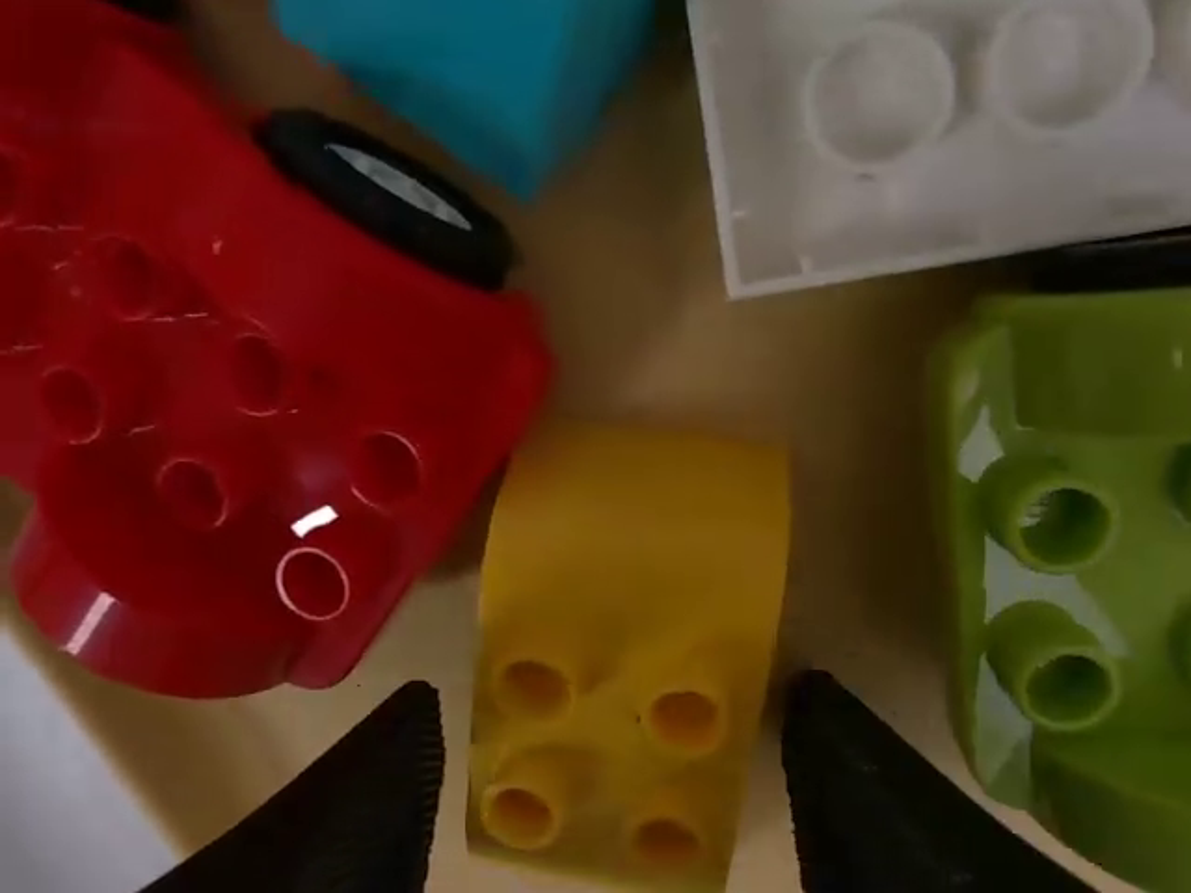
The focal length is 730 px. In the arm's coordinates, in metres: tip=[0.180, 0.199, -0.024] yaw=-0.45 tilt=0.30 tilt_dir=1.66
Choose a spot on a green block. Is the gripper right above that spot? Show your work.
Green block: at (1098, 540)
Going straight down, the gripper lands at: (615, 717)
Error right in the image: about 0.047 m
Error up in the image: about 0.032 m
Image right, in the arm's axes = (cos(yaw), sin(yaw)) = (cos(-0.45), sin(-0.45)) = (0.900, -0.435)
Image up, in the arm's axes = (-sin(yaw), cos(yaw)) = (0.435, 0.900)
Move = error right * image right + error up * image up = 0.047 * (0.900, -0.435) + 0.032 * (0.435, 0.900) = (0.056, 0.008) m
Goal = tip + move = (0.180, 0.199) + (0.056, 0.008) = (0.236, 0.207) m
Distance to move = sqrt(0.056^2 + 0.008^2) = 0.057 m
Lined up (within 0.02 m)? 0.057 >= 0.02, so no
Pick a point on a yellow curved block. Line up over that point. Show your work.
Yellow curved block: at (633, 560)
Going straight down, the gripper lands at: (615, 717)
Error right in the image: about 0.005 m
Error up in the image: about 0.027 m
Image right, in the arm's axes = (cos(yaw), sin(yaw)) = (cos(-0.45), sin(-0.45)) = (0.900, -0.435)
Image up, in the arm's axes = (-sin(yaw), cos(yaw)) = (0.435, 0.900)
Move = error right * image right + error up * image up = 0.005 * (0.900, -0.435) + 0.027 * (0.435, 0.900) = (0.016, 0.022) m
Goal = tip + move = (0.180, 0.199) + (0.016, 0.022) = (0.196, 0.221) m
Distance to move = sqrt(0.016^2 + 0.022^2) = 0.027 m
Lined up already (within 0.02 m)? 0.027 >= 0.02, so no
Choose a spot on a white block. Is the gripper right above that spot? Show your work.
White block: at (931, 131)
Going straight down, the gripper lands at: (615, 717)
Error right in the image: about 0.030 m
Error up in the image: about 0.066 m
Image right, in the arm's axes = (cos(yaw), sin(yaw)) = (cos(-0.45), sin(-0.45)) = (0.900, -0.435)
Image up, in the arm's axes = (-sin(yaw), cos(yaw)) = (0.435, 0.900)
Move = error right * image right + error up * image up = 0.030 * (0.900, -0.435) + 0.066 * (0.435, 0.900) = (0.056, 0.046) m
Goal = tip + move = (0.180, 0.199) + (0.056, 0.046) = (0.236, 0.245) m
Distance to move = sqrt(0.056^2 + 0.046^2) = 0.072 m
Lined up (within 0.02 m)? 0.072 >= 0.02, so no
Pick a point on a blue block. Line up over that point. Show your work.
Blue block: at (505, 77)
Going straight down, the gripper lands at: (615, 717)
Error right in the image: about -0.004 m
Error up in the image: about 0.071 m
Image right, in the arm's axes = (cos(yaw), sin(yaw)) = (cos(-0.45), sin(-0.45)) = (0.900, -0.435)
Image up, in the arm's axes = (-sin(yaw), cos(yaw)) = (0.435, 0.900)
Move = error right * image right + error up * image up = -0.004 * (0.900, -0.435) + 0.071 * (0.435, 0.900) = (0.027, 0.066) m
Goal = tip + move = (0.180, 0.199) + (0.027, 0.066) = (0.207, 0.265) m
Distance to move = sqrt(0.027^2 + 0.066^2) = 0.071 m
Lined up already (within 0.02 m)? 0.071 >= 0.02, so no
